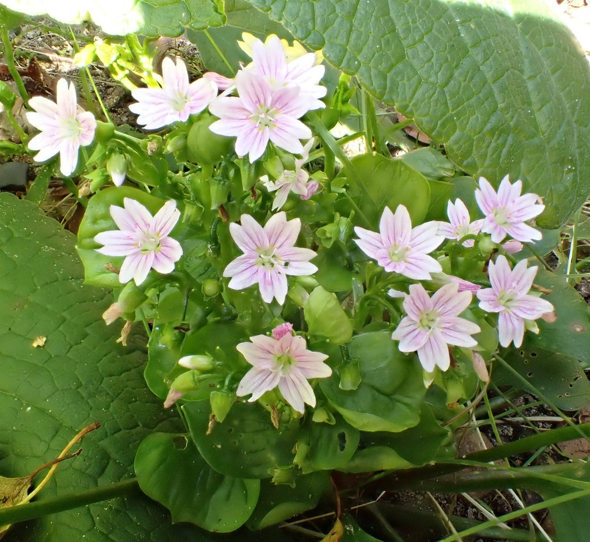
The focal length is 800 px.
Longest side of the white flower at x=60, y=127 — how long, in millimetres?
About 20 mm.
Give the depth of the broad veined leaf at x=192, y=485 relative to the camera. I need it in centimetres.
About 19.0 cm.
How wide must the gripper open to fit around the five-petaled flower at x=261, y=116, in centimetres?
About 2.0 cm.
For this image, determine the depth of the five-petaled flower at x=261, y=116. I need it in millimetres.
About 154 mm.
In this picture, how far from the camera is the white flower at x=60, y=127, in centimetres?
About 16.8 cm.
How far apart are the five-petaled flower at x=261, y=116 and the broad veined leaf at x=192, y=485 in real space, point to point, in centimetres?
About 9.0 cm.
